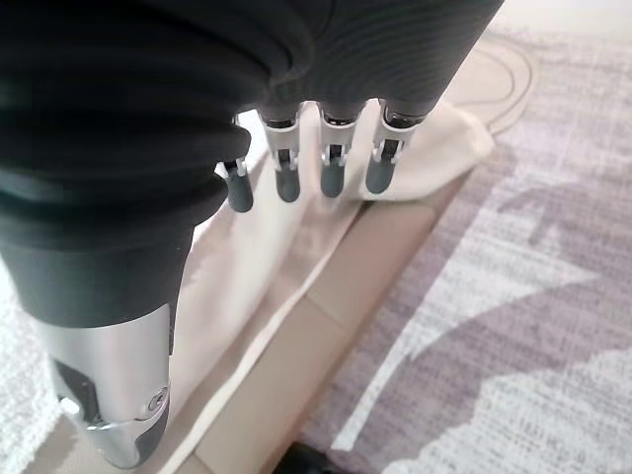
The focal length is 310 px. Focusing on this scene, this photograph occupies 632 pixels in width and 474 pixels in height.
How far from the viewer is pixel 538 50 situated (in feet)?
2.750

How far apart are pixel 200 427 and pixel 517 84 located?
1.024 m

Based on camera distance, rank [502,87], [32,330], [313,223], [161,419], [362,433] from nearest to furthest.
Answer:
1. [161,419]
2. [32,330]
3. [313,223]
4. [362,433]
5. [502,87]

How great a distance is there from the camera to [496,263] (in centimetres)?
64.6

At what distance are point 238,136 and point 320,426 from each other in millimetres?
575

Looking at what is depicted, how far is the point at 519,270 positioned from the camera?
0.639 m

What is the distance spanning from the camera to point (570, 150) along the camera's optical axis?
731 millimetres

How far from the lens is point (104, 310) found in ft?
0.198

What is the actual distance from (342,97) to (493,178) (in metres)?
0.741

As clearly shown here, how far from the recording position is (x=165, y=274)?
6.5cm

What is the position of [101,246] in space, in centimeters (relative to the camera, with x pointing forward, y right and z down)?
(5.2, -3.3, -0.1)

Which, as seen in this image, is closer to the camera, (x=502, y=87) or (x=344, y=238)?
(x=344, y=238)

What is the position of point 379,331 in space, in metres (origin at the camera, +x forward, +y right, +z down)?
(0.599, 0.151, 0.153)

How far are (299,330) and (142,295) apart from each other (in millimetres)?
359

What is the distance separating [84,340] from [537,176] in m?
0.887

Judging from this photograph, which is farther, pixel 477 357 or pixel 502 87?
pixel 502 87

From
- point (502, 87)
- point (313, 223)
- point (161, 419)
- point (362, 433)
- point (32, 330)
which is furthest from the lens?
point (502, 87)

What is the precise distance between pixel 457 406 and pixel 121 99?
2.162 feet

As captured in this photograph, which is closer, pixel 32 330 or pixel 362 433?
pixel 32 330

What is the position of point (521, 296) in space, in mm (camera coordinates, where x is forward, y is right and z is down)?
(619, 435, 90)

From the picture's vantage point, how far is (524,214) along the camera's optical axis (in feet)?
2.229

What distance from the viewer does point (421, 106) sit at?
112 millimetres

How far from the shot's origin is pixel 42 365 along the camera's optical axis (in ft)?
0.793
